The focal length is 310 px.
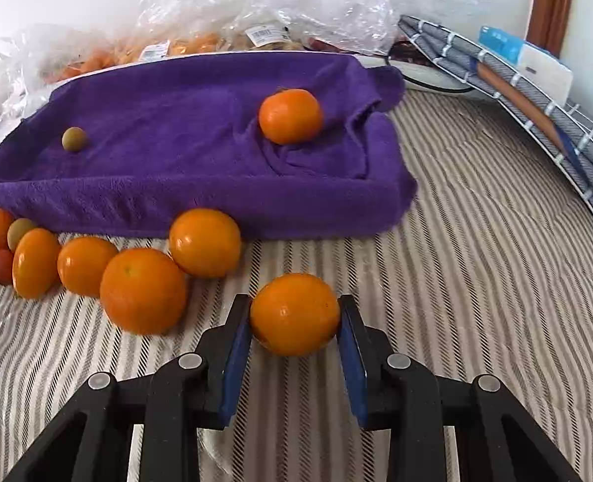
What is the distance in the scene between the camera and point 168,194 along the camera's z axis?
5.44 inches

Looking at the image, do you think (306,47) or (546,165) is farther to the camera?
(306,47)

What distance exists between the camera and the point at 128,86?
26.8cm

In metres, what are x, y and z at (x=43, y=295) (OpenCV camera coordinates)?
(-0.149, 0.035, 0.132)

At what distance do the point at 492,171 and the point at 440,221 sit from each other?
0.294ft

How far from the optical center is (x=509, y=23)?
1.117ft

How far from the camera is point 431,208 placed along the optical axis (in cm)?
17.7

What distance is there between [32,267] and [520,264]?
28.0 cm

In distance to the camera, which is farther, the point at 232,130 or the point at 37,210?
the point at 232,130

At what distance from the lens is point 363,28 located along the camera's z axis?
0.26m

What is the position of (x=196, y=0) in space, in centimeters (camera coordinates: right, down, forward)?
(-14.3, -34.2, 31.9)

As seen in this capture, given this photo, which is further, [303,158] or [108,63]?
[108,63]

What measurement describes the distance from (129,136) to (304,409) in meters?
0.24

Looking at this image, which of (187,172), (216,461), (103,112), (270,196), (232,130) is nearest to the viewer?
(216,461)

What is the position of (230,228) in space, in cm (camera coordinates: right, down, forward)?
(-3.0, -0.5, 13.6)

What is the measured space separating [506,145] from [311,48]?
24.7cm

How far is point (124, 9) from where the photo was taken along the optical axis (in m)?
0.33

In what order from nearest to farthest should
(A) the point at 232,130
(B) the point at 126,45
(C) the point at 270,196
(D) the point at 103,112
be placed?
(C) the point at 270,196, (A) the point at 232,130, (D) the point at 103,112, (B) the point at 126,45

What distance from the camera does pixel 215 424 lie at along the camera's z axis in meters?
0.06

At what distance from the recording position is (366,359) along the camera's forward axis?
7.9 centimetres

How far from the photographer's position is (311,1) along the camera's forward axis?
289mm

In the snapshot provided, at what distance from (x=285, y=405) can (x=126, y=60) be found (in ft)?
1.53

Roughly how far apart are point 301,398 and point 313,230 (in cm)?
7.9
